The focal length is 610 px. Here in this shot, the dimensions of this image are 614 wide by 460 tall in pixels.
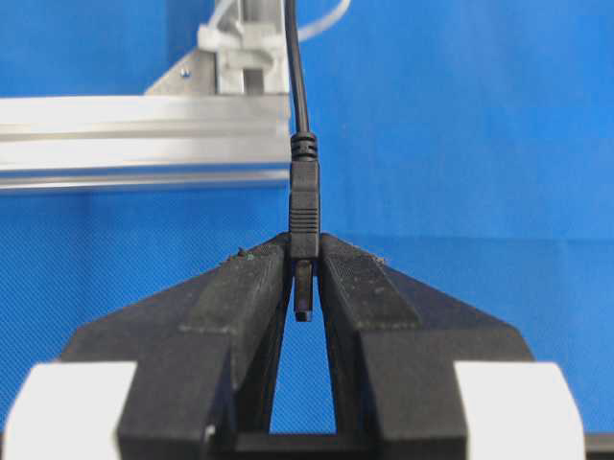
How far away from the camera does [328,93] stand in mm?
281

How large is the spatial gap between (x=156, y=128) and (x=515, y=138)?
0.16m

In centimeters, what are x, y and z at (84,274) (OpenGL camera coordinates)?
(-8.5, -2.0, -24.6)

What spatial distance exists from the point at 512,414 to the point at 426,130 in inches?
9.08

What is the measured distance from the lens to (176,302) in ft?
0.30

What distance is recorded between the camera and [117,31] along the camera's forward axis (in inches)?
10.97

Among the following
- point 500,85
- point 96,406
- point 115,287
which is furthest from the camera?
point 500,85

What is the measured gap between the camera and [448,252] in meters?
0.27

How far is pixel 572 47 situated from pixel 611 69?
0.88 inches

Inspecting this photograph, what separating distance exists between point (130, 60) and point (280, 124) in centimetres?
8.1

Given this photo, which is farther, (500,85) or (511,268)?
(500,85)

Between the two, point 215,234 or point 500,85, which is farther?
point 500,85

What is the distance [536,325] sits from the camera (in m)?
0.26

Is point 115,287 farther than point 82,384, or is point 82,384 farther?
point 115,287

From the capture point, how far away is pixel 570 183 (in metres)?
0.28

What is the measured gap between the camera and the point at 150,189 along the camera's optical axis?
0.842ft

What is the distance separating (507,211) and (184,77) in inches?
6.01

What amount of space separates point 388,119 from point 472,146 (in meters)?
0.04

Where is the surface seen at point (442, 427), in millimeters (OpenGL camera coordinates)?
(15, -20, -61)

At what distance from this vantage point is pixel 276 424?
0.24 m

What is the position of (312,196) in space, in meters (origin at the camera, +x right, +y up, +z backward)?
(0.004, 0.007, -0.155)

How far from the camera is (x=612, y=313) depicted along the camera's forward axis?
266mm

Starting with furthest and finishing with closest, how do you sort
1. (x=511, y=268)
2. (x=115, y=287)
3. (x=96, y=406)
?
1. (x=511, y=268)
2. (x=115, y=287)
3. (x=96, y=406)
